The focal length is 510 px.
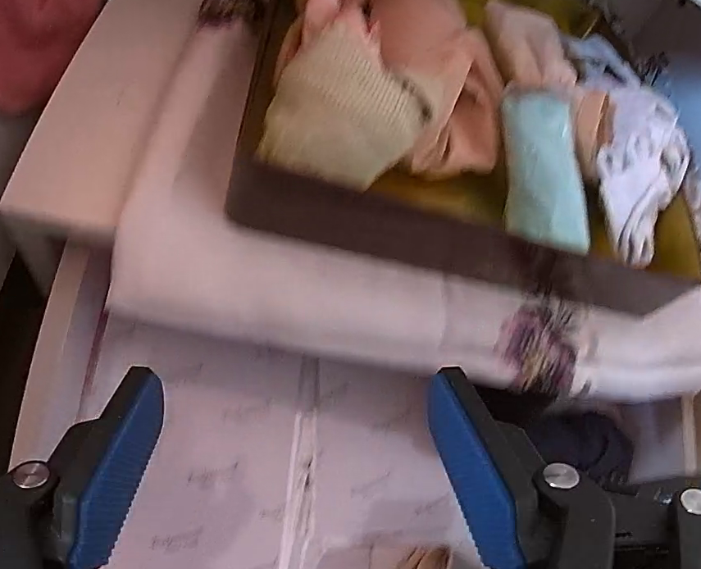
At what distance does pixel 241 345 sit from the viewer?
1.052 ft

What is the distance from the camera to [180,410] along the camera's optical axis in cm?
29.3

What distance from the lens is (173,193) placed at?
217mm

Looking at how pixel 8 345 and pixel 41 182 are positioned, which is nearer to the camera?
pixel 41 182

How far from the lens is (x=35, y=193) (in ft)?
0.660

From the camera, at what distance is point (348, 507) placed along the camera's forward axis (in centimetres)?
30.4

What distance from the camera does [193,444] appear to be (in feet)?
0.946

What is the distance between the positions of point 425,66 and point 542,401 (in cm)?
20.4

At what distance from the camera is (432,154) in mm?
247

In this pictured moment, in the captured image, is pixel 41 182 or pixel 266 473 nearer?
pixel 41 182

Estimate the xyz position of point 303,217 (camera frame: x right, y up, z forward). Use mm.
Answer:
(-19, 28, 209)

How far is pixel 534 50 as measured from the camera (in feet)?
0.911

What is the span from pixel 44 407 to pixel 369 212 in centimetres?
17.6

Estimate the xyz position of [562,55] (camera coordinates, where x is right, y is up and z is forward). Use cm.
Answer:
(14.1, 14.3, 28.1)

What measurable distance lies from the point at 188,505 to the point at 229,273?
0.513 feet

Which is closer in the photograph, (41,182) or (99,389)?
(41,182)

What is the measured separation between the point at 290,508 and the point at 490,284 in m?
0.181

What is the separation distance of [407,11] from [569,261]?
156 millimetres

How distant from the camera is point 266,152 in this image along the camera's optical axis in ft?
0.663

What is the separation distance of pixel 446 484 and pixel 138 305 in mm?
241

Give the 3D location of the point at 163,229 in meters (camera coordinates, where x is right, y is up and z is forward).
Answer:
(-0.083, 0.024, 0.212)
